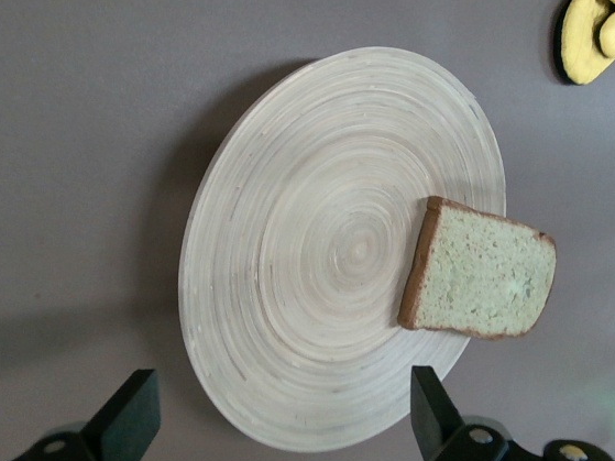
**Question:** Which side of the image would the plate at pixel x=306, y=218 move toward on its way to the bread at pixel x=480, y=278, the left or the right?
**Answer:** right

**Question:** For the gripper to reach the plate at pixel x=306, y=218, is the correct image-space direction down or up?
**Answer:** up

